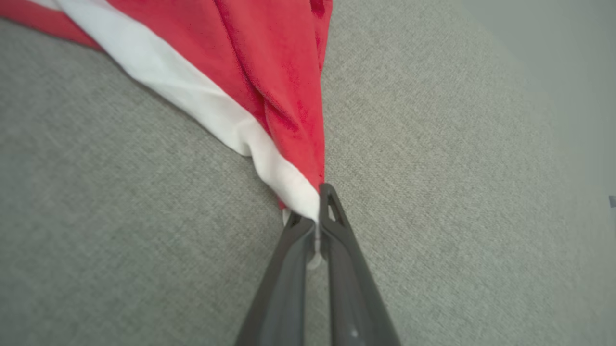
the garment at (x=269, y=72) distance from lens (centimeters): 10
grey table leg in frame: false
